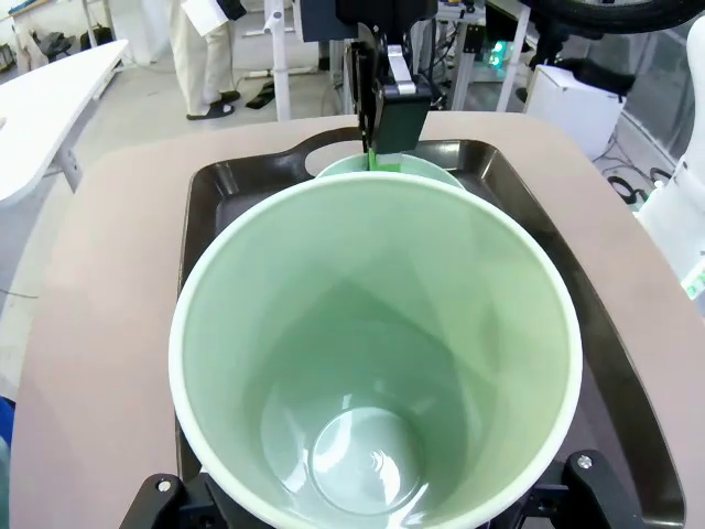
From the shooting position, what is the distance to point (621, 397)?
220 millimetres

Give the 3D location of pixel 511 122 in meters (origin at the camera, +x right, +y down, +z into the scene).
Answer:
(0.206, -0.191, 0.461)

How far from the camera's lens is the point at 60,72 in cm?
63.0

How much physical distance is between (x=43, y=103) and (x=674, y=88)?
3600mm

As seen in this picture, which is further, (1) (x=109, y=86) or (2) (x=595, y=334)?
(1) (x=109, y=86)

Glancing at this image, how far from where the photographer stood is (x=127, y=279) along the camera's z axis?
28.2 cm

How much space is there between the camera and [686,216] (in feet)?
1.31

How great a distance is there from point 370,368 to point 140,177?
328 mm

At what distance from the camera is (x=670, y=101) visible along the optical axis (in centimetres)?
214.0

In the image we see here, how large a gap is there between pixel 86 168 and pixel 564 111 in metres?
2.51

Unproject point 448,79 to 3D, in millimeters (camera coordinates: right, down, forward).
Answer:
(591, -1160, 2178)

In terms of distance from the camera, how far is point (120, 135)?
1979 mm

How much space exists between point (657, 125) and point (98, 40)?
448.3 cm

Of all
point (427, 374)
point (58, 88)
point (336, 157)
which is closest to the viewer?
point (427, 374)

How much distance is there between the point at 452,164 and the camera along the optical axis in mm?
374

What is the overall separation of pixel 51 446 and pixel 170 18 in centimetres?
214.9

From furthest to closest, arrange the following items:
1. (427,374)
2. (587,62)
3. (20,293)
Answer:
(587,62)
(20,293)
(427,374)

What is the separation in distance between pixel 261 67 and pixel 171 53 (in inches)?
41.18

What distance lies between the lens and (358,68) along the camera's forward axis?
9.22 inches

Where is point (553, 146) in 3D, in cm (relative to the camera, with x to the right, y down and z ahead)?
(25.1, -15.6, 43.5)

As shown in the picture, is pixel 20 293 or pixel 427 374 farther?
pixel 20 293

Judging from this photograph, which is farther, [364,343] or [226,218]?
[226,218]

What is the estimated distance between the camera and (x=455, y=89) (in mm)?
1780
